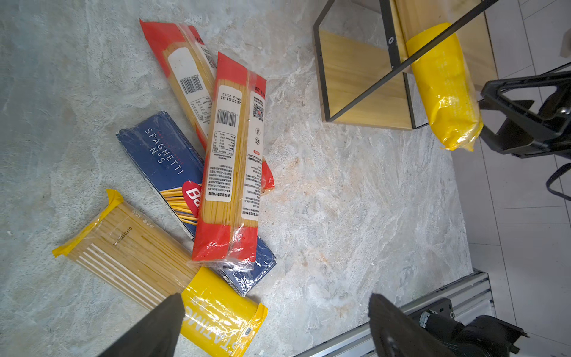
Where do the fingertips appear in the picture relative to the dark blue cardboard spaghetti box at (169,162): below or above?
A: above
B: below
B: below
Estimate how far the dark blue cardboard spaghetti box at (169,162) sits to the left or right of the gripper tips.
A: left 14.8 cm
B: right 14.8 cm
A: left 14.8 cm
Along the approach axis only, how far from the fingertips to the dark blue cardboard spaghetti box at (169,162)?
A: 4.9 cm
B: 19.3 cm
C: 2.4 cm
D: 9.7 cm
B: 19.3 cm
